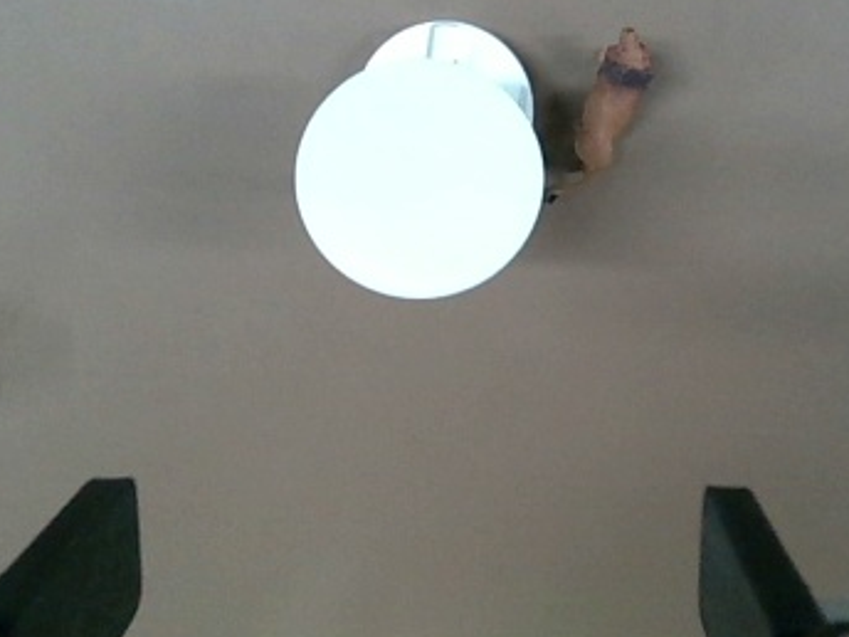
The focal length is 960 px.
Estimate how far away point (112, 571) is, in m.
0.141
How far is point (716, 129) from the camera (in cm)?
65.7
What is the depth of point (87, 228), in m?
0.680
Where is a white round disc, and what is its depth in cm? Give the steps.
Location: (420, 169)
Opposite edges: (297, 179), (541, 179)
Apparent size = 541 - 297 = 244 px
Physical size ≈ 11.4 cm
Distance = focal length * physical size / apparent size = 960 * 11.4 / 244 = 44.9 cm
